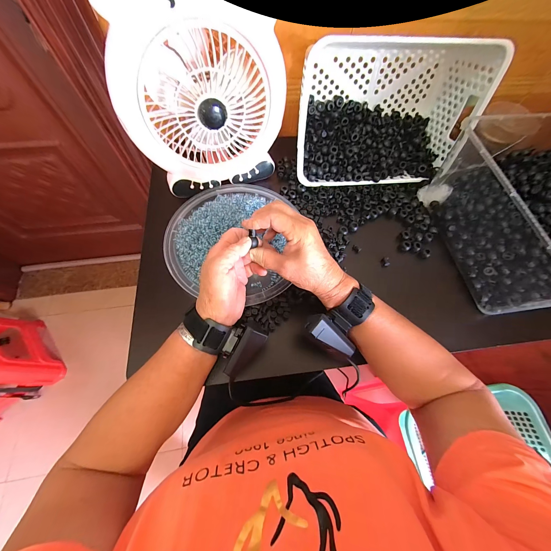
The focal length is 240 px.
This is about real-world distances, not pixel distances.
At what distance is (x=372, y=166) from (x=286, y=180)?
174 mm

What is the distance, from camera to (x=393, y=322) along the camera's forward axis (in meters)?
0.297

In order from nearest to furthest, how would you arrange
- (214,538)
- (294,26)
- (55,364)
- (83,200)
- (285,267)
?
(214,538) → (285,267) → (294,26) → (83,200) → (55,364)

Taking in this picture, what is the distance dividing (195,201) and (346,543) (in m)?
0.459

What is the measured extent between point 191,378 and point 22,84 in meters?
0.790

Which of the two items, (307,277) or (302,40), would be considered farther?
(302,40)

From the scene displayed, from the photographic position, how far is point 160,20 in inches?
10.30

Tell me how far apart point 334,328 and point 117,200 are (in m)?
0.961

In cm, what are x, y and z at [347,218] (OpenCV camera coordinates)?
(13.6, -10.6, 44.1)

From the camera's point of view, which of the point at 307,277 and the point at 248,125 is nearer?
the point at 307,277

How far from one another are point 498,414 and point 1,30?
1.015 m

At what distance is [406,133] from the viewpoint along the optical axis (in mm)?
502

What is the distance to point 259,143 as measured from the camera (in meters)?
0.421

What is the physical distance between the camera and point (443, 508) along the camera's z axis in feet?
0.551

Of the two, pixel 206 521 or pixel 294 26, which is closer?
pixel 206 521

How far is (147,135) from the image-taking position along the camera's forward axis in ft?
1.156

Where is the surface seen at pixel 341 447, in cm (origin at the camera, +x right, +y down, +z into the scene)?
(6.1, 16.0, 21.9)

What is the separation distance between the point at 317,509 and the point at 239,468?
0.077 metres

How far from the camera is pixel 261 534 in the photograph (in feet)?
0.541

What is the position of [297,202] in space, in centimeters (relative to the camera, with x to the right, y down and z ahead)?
(4.3, -14.0, 45.2)

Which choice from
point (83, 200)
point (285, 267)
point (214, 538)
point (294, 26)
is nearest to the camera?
point (214, 538)

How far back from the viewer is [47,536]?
0.197m

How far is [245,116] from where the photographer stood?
37.2 centimetres
